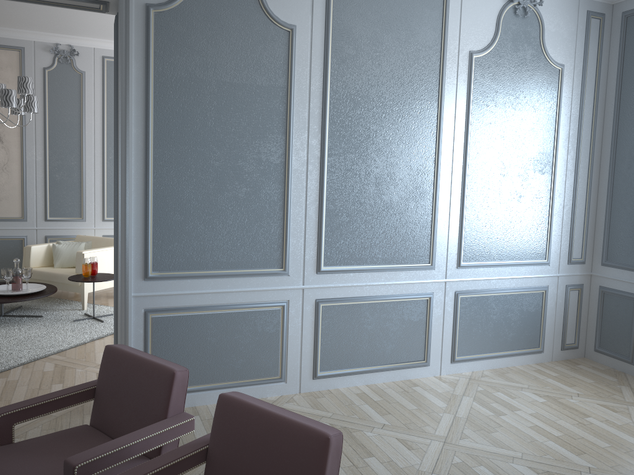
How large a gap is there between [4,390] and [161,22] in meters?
2.32

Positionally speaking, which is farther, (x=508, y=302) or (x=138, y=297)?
(x=508, y=302)

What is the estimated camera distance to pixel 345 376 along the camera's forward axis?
11.4 ft

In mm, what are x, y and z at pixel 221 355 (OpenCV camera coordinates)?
(-546, 737, 3156)

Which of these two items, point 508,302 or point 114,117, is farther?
point 508,302

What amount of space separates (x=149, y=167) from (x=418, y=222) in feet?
5.61

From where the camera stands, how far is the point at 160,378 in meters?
1.96

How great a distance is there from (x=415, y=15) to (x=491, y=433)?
2.49 m

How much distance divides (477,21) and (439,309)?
6.29 ft

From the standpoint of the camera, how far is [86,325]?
465cm

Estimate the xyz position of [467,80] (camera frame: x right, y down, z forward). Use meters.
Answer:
(0.99, -0.97, 3.61)

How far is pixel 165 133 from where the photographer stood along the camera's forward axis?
2.92m

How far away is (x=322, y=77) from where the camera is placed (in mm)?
3223

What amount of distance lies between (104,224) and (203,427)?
4.00m

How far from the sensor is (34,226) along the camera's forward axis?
5.99 metres

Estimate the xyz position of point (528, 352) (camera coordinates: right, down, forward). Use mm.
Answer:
(1550, 917, 4025)

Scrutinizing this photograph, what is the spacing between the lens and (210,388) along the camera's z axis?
3143mm

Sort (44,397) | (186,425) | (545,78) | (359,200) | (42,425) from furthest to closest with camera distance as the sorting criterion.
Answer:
(545,78)
(359,200)
(42,425)
(44,397)
(186,425)

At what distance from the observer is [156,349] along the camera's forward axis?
3.01 metres

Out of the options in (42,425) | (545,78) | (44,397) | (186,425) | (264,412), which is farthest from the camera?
(545,78)

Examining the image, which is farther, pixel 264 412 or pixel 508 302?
pixel 508 302

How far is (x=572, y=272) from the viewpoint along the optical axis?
4.13 meters

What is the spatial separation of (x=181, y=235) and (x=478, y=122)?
6.83 feet
